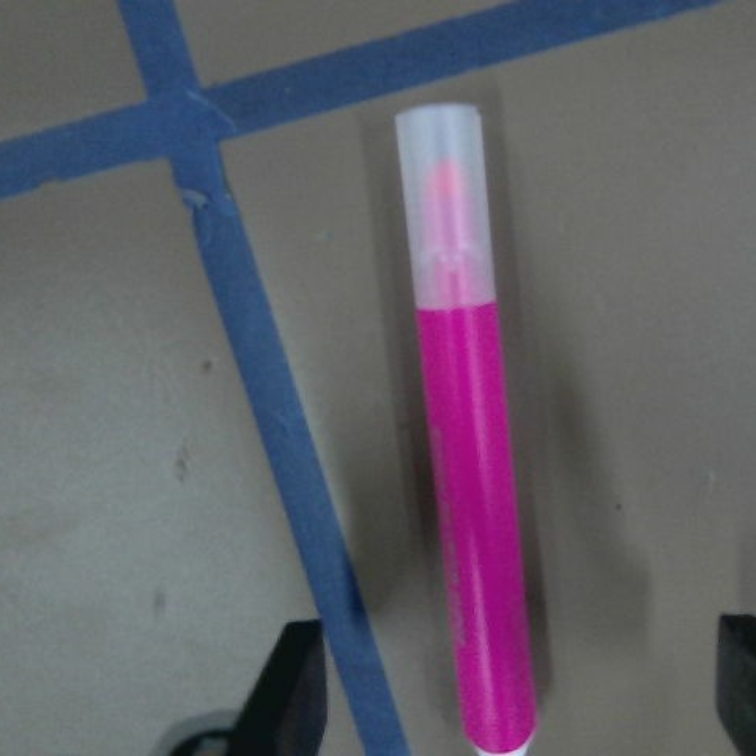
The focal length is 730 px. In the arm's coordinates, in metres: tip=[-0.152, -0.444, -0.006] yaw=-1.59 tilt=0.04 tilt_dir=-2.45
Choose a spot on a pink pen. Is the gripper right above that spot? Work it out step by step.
Pink pen: pixel (437, 134)
Going straight down, the gripper lands at: (517, 643)
Error right in the picture ~ -0.015 m
Error up in the picture ~ 0.106 m
Picture right, in the arm's axes = (cos(yaw), sin(yaw)) = (cos(-1.59), sin(-1.59)) = (-0.019, -1.000)
Picture up, in the arm's axes = (-sin(yaw), cos(yaw)) = (1.000, -0.019)
Move = error right * picture right + error up * picture up = -0.015 * (-0.019, -1.000) + 0.106 * (1.000, -0.019) = (0.106, 0.013) m
Goal = tip + move = (-0.152, -0.444) + (0.106, 0.013) = (-0.046, -0.431) m
Distance to move = sqrt(0.106**2 + 0.013**2) = 0.107 m
Lined up (within 0.02 m)? 0.107 >= 0.02, so no
